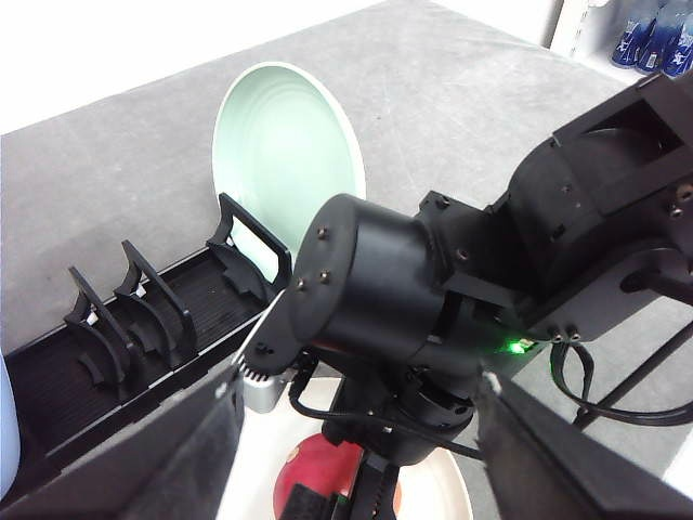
| the spot at pixel x=218, y=445 depth (from camera) | 4in |
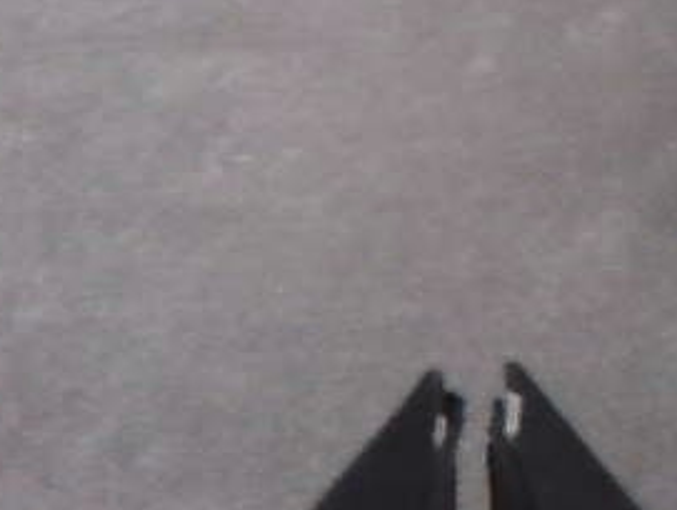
| the spot at pixel x=131, y=76 depth (from camera) | 17in |
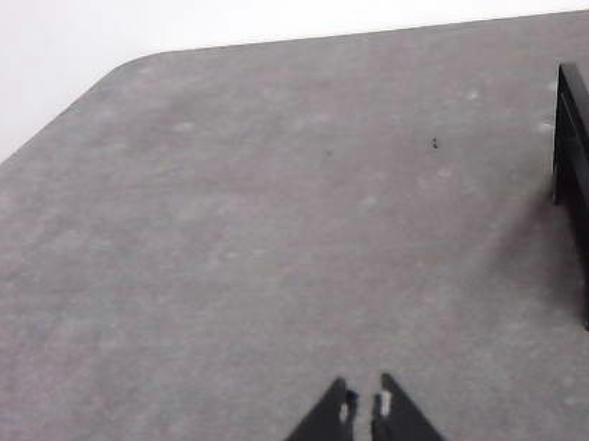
| the spot at pixel x=107, y=160 depth (from camera) | 21in |
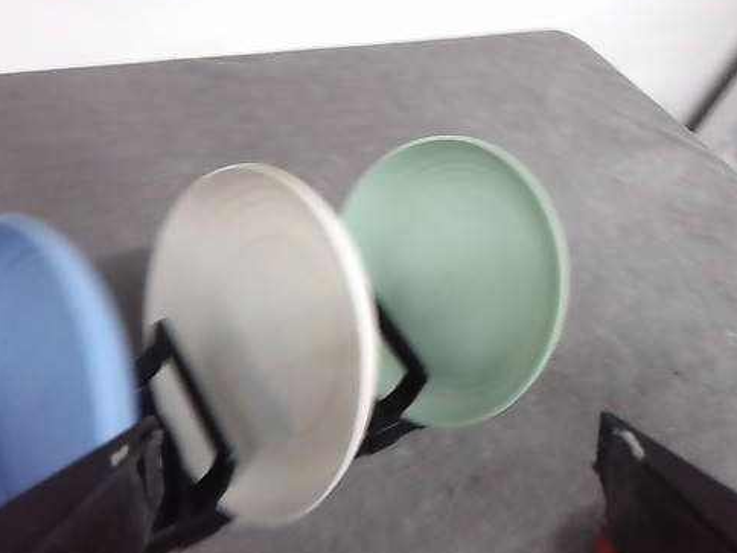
| the spot at pixel x=160, y=44 depth (from camera) | 28in |
